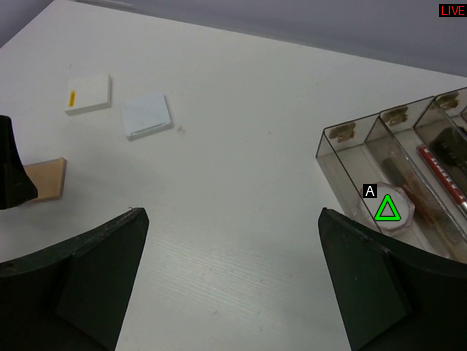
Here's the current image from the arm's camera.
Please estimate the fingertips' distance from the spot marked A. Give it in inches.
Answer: 10.6 in
